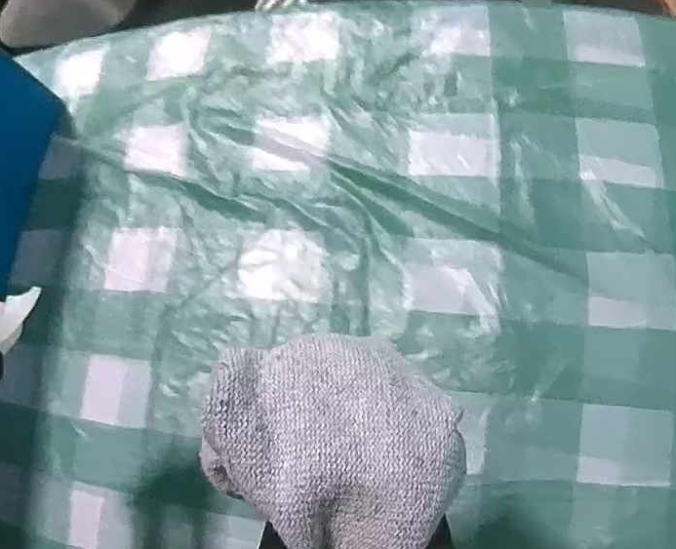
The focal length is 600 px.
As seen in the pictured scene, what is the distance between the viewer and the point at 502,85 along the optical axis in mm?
244

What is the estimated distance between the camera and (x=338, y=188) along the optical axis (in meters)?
0.25

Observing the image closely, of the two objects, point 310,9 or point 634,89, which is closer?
point 634,89

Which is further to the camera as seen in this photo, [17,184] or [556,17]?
[17,184]

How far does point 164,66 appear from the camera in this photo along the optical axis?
0.29 m

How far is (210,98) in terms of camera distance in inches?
11.02

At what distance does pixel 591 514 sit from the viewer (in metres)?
0.19

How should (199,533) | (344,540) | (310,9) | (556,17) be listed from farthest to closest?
(310,9) > (556,17) > (199,533) > (344,540)

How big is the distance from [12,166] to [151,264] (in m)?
0.10

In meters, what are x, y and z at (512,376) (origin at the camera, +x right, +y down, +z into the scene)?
(0.063, 0.036, 0.208)

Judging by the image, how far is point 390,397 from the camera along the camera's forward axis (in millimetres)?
107

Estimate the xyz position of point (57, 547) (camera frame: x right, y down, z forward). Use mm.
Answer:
(-131, 120, 234)

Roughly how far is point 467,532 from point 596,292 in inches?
3.95

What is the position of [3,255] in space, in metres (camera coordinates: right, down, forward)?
(-0.172, -0.015, 0.277)

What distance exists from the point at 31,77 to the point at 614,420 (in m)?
0.32

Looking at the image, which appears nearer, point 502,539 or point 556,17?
point 502,539

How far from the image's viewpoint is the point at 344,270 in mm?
237

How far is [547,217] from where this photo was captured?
223 mm

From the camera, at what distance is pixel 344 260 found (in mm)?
238

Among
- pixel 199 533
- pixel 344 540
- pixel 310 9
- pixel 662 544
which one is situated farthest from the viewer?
pixel 310 9

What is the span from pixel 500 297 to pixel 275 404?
13.3cm

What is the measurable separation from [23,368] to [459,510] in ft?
0.70

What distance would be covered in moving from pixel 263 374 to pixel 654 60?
0.746 feet
